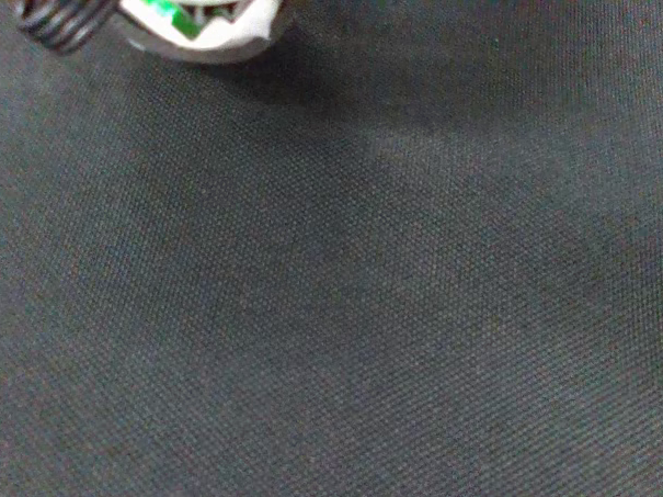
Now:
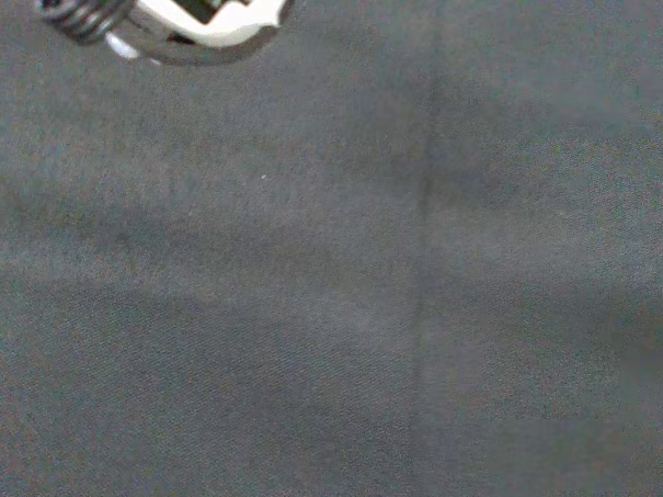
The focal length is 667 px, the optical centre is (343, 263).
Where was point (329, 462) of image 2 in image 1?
out of view
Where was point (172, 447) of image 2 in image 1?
[553, 422]
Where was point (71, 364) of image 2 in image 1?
[356, 275]
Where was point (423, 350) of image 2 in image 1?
out of view
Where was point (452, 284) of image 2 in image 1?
out of view
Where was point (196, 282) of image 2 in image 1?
[533, 145]
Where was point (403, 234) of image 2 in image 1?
out of view
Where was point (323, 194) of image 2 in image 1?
out of view
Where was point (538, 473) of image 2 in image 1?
out of view
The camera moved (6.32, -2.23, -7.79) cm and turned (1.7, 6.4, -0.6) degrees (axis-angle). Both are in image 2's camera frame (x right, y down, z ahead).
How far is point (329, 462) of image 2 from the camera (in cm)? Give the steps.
In image 1: out of view, so can't triangulate
Estimated depth: about 18.0 cm
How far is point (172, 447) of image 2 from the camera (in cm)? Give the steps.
In image 1: (553, 422)
Lens distortion: small
Corrected for the turn = (553, 422) rotated by (-1.7, -6.4, 0.6) degrees = (473, 440)
Parallax in x = 473 - 172 = 301 px
Pixels from centre = 473 - 343 = 130 px
Depth = (focal length * move right - pixels from centre * move ahead) / parallax = (667 * 6.32 - 130 * (-7.79)) / 301 = (4215.44 - (-1012.7)) / 301 = 5228.14 / 301 = 17.4 cm
